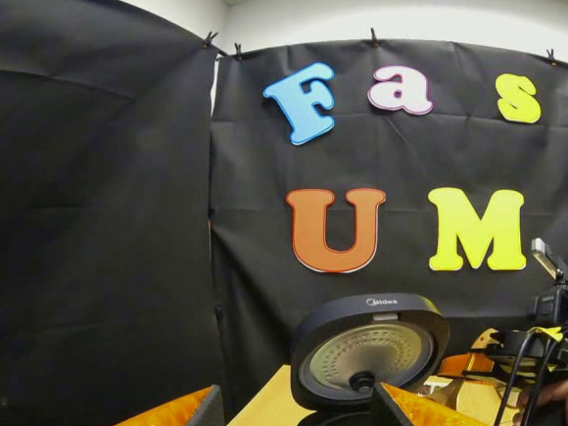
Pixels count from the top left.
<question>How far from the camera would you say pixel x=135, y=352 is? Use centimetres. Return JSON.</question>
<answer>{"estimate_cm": 74.3}</answer>
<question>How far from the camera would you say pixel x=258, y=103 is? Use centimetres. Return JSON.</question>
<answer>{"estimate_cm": 113.1}</answer>
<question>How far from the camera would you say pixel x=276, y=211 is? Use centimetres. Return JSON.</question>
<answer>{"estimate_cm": 105.9}</answer>
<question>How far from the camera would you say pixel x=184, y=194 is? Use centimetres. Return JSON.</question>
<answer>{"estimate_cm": 99.0}</answer>
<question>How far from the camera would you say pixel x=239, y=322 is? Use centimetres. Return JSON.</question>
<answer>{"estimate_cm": 103.7}</answer>
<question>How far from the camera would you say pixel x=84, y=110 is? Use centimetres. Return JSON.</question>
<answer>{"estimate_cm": 68.0}</answer>
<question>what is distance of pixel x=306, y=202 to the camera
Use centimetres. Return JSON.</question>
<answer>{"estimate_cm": 104.1}</answer>
